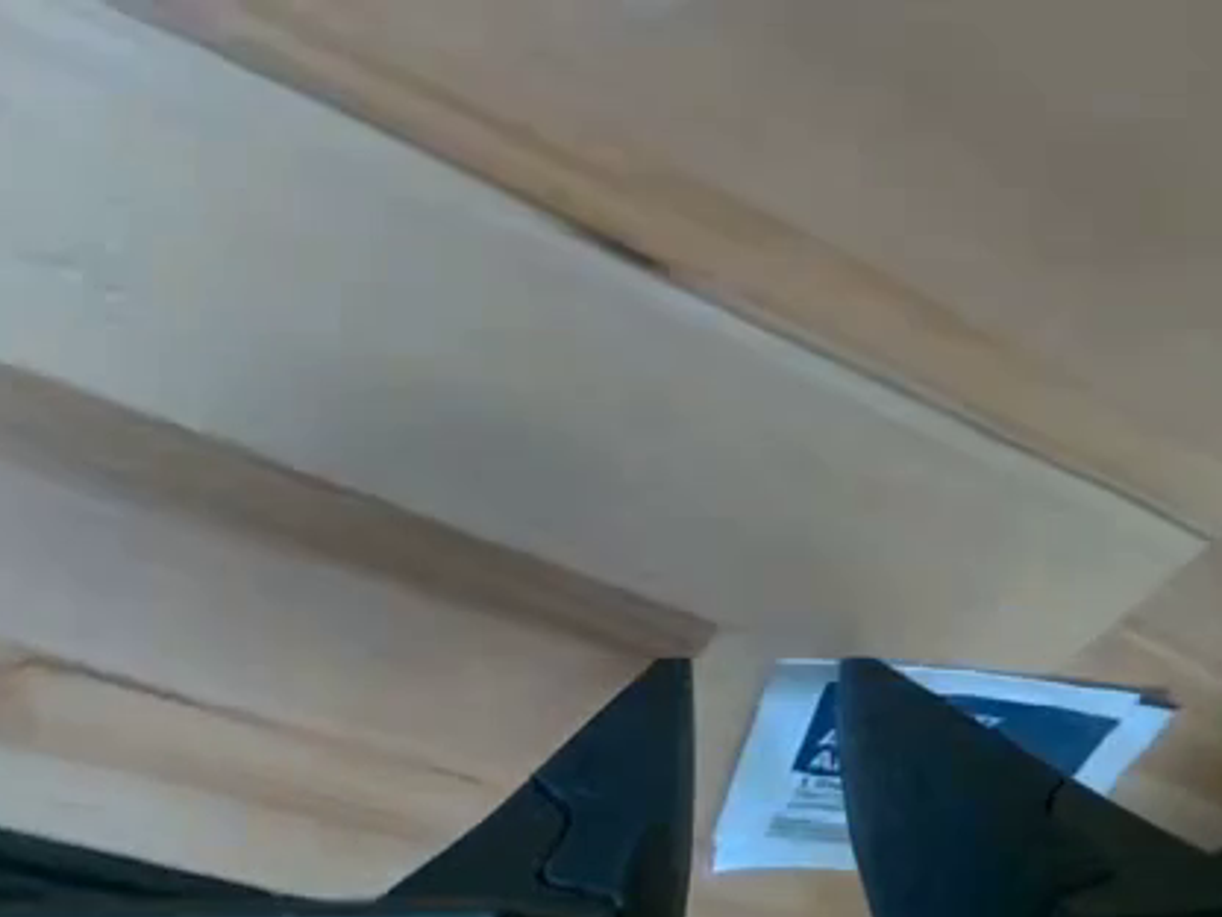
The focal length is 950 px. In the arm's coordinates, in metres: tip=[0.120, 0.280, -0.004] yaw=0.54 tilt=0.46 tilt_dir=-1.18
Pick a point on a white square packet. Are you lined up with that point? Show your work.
White square packet: pixel (794, 777)
Going straight down, the gripper lands at: (774, 637)
Offset right in the image ≈ 0.005 m
Offset up in the image ≈ -0.032 m
Image right, in the arm's axes = (cos(yaw), sin(yaw)) = (cos(0.54), sin(0.54)) = (0.858, 0.514)
Image up, in the arm's axes = (-sin(yaw), cos(yaw)) = (-0.514, 0.858)
Move = offset right · image right + offset up · image up = 0.005 · (0.858, 0.514) + (-0.032) · (-0.514, 0.858) = (0.021, -0.025) m
Goal = tip + move = (0.120, 0.280) + (0.021, -0.025) = (0.141, 0.255) m
Length of the move = √(0.021² + (-0.025)²) = 0.033 m
Lined up (within 0.02 m)? 0.033 ≥ 0.02, so no
